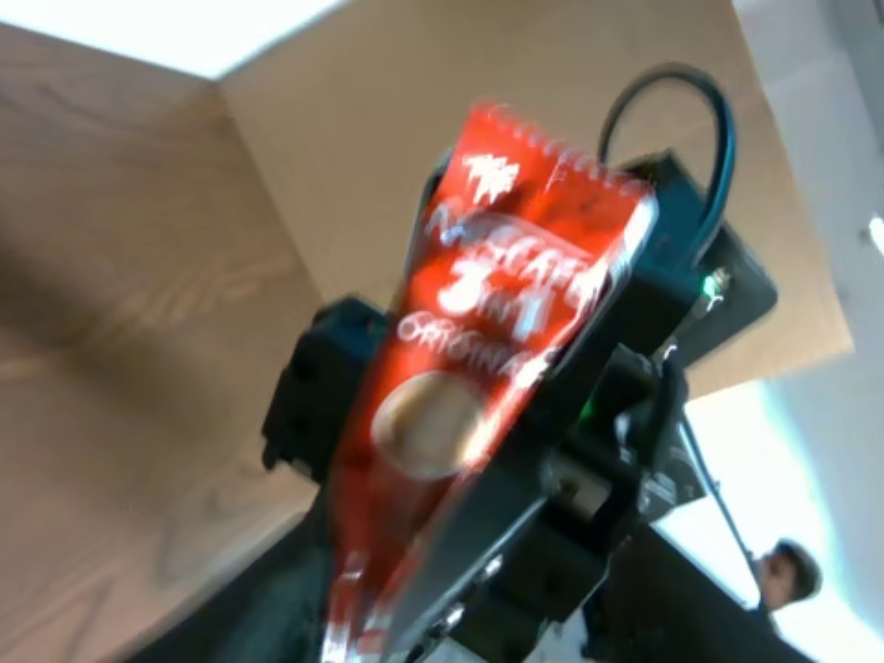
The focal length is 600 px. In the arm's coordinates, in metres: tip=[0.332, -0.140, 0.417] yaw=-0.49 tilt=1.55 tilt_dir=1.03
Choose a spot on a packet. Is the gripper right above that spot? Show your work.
Packet: pixel (533, 223)
Spot straight below the gripper: (390, 568)
Gap right in the image ≈ -0.032 m (measured parallel to the ground, though from here the point appears right of the landing spot)
Gap up in the image ≈ 0.030 m
Image right, in the arm's axes = (cos(yaw), sin(yaw)) = (cos(-0.49), sin(-0.49)) = (0.882, -0.471)
Image up, in the arm's axes = (-sin(yaw), cos(yaw)) = (0.471, 0.882)
Move = gap right * image right + gap up * image up = -0.032 * (0.882, -0.471) + 0.030 * (0.471, 0.882) = (-0.014, 0.042) m
Goal = tip + move = (0.332, -0.140) + (-0.014, 0.042) = (0.318, -0.098) m
Length of the move = sqrt((-0.014)^2 + 0.042^2) = 0.044 m
Lined up (within 0.02 m)? 0.044 >= 0.02, so no
